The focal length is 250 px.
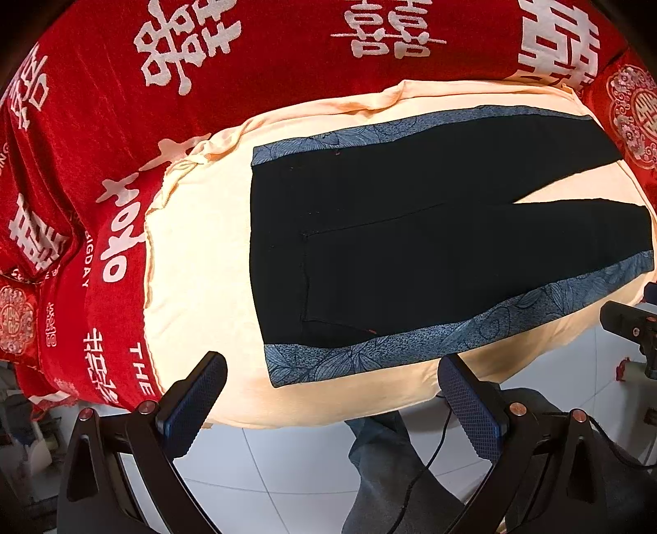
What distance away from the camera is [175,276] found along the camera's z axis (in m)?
0.341

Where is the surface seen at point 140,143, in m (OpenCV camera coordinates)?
(-0.346, -0.244, 0.322)

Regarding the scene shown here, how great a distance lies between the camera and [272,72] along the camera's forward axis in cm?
29.1

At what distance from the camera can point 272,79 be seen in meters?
0.303

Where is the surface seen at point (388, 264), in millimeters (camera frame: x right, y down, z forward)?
(64, -15, 277)

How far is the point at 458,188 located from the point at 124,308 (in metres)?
0.576

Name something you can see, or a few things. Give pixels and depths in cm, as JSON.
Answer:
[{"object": "cream sheet", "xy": [197, 263], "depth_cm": 33.9}]

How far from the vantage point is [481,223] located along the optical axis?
267 millimetres

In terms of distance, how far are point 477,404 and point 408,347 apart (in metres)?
0.191

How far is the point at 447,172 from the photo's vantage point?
293mm

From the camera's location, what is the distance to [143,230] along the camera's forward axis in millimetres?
389

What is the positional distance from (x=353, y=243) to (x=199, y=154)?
0.329 metres

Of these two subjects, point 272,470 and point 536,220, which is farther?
point 272,470

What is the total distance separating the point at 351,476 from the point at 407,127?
1.018m

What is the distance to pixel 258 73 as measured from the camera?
28.6cm

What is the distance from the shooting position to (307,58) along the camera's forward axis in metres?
0.281

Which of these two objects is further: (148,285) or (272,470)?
(272,470)

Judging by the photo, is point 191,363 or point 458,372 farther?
point 191,363
